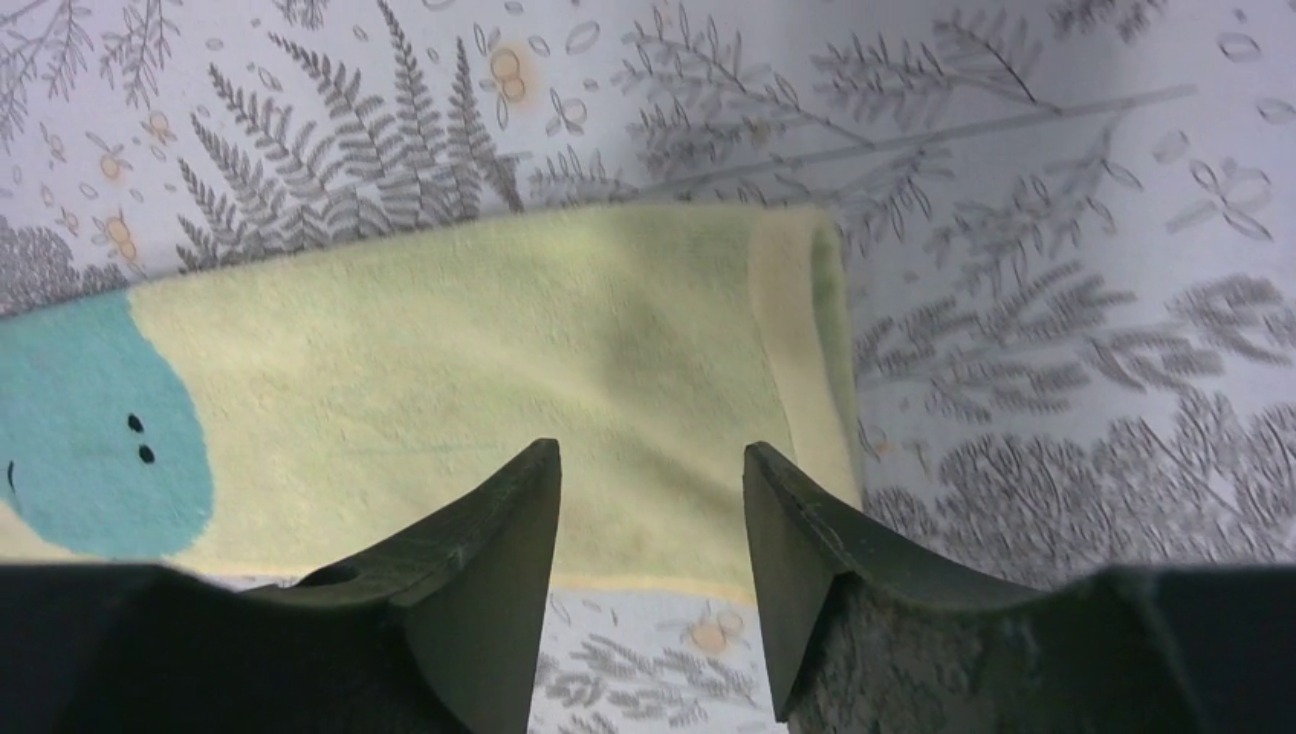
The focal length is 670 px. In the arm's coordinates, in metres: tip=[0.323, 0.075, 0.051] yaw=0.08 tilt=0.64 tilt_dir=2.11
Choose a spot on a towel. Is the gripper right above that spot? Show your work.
Towel: pixel (254, 409)
Spot straight below the gripper: (701, 388)
Gap right in the image ≈ -0.177 m
Gap up in the image ≈ -0.027 m
Image right, in the arm's axes = (cos(yaw), sin(yaw)) = (cos(0.08), sin(0.08)) = (0.997, 0.080)
Image up, in the arm's axes = (-sin(yaw), cos(yaw)) = (-0.080, 0.997)
Move = gap right × image right + gap up × image up = -0.177 × (0.997, 0.080) + (-0.027) × (-0.080, 0.997) = (-0.174, -0.041) m
New position = tip + move = (0.323, 0.075) + (-0.174, -0.041) = (0.149, 0.034) m
Length of the move = √((-0.174)² + (-0.041)²) = 0.179 m
Lined up (within 0.02 m)? 0.179 ≥ 0.02, so no
